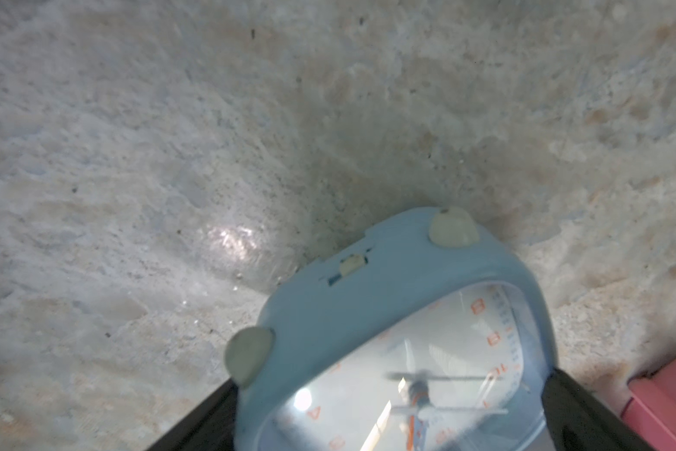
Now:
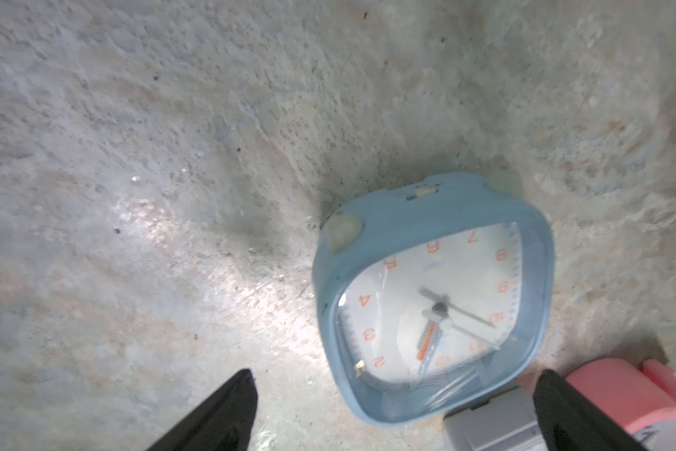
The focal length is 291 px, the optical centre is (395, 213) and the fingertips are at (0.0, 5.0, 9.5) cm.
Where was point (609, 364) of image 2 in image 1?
out of view
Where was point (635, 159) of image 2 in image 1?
out of view
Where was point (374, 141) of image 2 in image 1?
[318, 175]
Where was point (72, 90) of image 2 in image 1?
[13, 226]
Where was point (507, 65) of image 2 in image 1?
[464, 15]
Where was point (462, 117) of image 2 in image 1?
[421, 108]
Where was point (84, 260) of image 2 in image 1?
[93, 365]
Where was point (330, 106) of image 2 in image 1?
[252, 154]
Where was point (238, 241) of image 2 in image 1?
[215, 317]
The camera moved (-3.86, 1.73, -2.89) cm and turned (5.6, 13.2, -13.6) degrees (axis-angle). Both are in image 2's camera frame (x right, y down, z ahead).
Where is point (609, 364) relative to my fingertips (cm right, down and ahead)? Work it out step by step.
Same point in image 1: out of view, so can't triangulate
Depth by eye ≈ 20.5 cm
Right of the camera ≈ 15.1 cm
Down from the camera ≈ 10.0 cm
Offset = (right, down, depth) − fingertips = (15.1, 10.0, 20.5) − (0.0, 5.0, 9.5) = (15.1, 5.0, 11.0) cm
Would the fingertips close on that exact spot? no
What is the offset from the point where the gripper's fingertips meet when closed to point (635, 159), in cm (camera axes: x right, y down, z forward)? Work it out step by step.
Same point in image 1: out of view, so can't triangulate
Depth by eye ≈ 16.7 cm
Right of the camera = (x − centre x) × depth / focal length = (635 − 395) × 16.7 / 291 = 13.8 cm
Down from the camera = (y − centre y) × depth / focal length = (159 − 213) × 16.7 / 291 = -3.1 cm
Offset = (right, down, depth) − fingertips = (13.8, -3.1, 16.7) − (0.0, 5.0, 9.5) = (13.8, -8.1, 7.2) cm
Would the fingertips close on that exact spot? no
